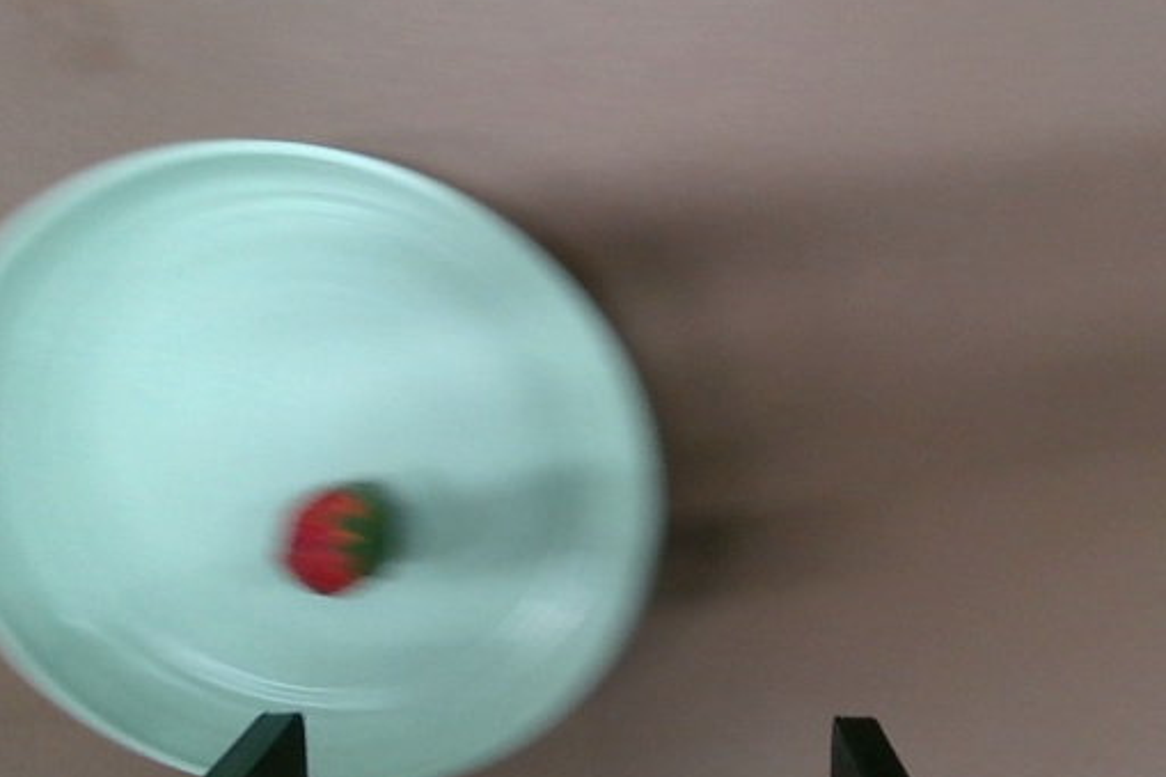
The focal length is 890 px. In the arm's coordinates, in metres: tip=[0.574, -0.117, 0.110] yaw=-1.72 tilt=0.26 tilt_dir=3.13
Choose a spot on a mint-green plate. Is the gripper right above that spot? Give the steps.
Mint-green plate: pixel (216, 331)
Going straight down, the gripper lands at: (578, 493)
Gap right in the image ~ -0.101 m
Gap up in the image ~ 0.051 m
Image right, in the arm's axes = (cos(yaw), sin(yaw)) = (cos(-1.72), sin(-1.72)) = (-0.149, -0.989)
Image up, in the arm's axes = (-sin(yaw), cos(yaw)) = (0.989, -0.149)
Move = gap right * image right + gap up * image up = -0.101 * (-0.149, -0.989) + 0.051 * (0.989, -0.149) = (0.065, 0.092) m
Goal = tip + move = (0.574, -0.117) + (0.065, 0.092) = (0.639, -0.025) m
Distance to move = sqrt(0.065**2 + 0.092**2) = 0.113 m
Lined up (within 0.02 m)? 0.113 >= 0.02, so no
